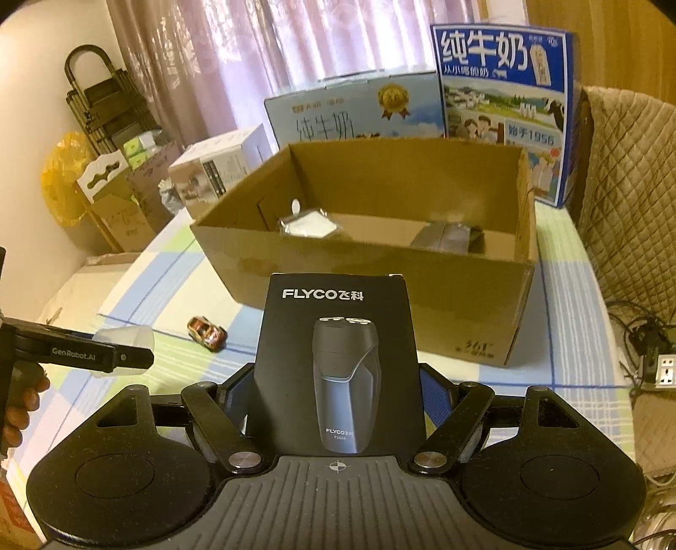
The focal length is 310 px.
Of the pair the spot at pixel (572, 86) and the spot at pixel (112, 118), the one farther out is the spot at pixel (112, 118).
The camera depth at the spot at pixel (471, 41) is 31.7 centimeters.
The distance between the lens and the spot at pixel (232, 394) is 10.0 centimeters.
